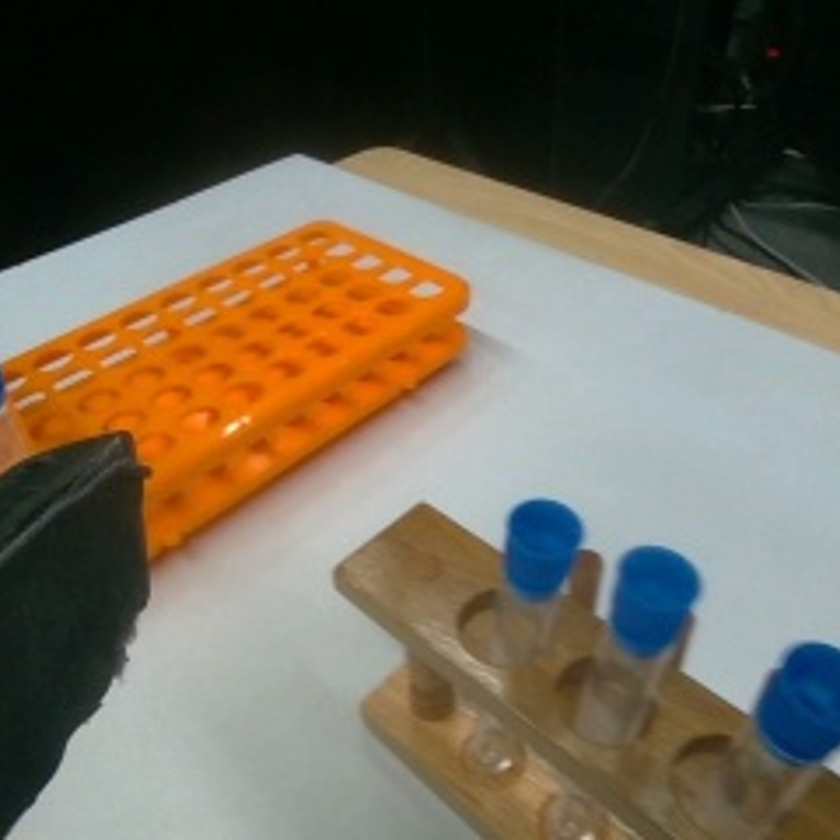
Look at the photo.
1. Say someone nudges the orange rack seen at (232, 369) straight away from the middle of the picture. Would it slide left or right? Answer in JSON.
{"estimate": "left"}
2. If I poke the orange rack seen at (232, 369) on its right side, will it slide toward the centre of the photo? Answer in JSON.
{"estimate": "no"}
